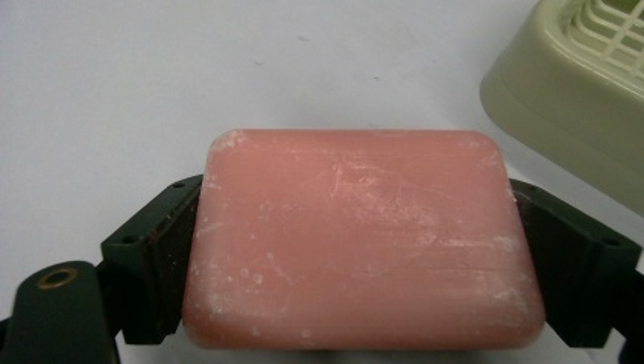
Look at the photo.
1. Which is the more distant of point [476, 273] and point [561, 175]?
point [561, 175]
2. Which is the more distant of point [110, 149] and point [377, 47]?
point [377, 47]
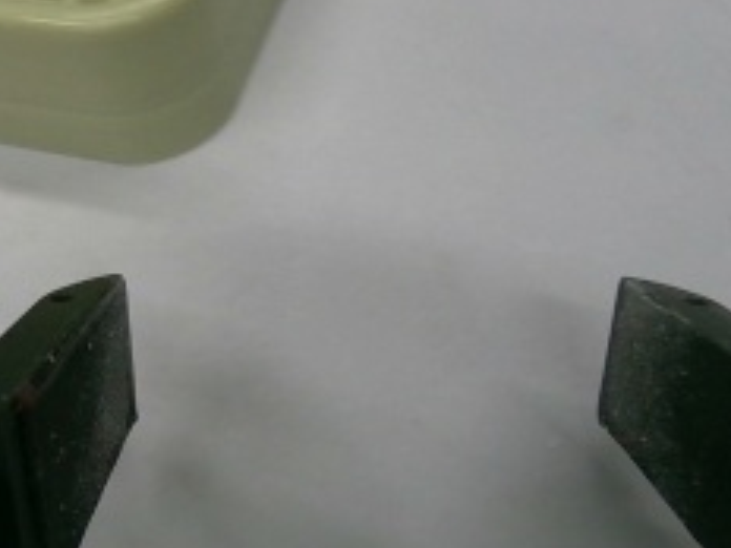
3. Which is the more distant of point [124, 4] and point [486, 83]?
point [486, 83]
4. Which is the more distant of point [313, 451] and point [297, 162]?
point [297, 162]
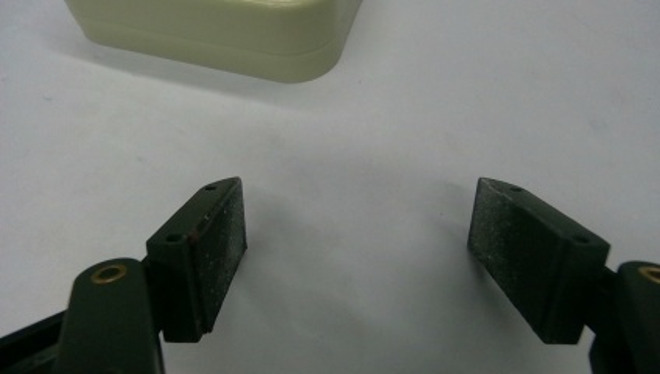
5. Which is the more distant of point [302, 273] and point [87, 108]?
point [87, 108]
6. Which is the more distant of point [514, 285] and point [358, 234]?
point [358, 234]
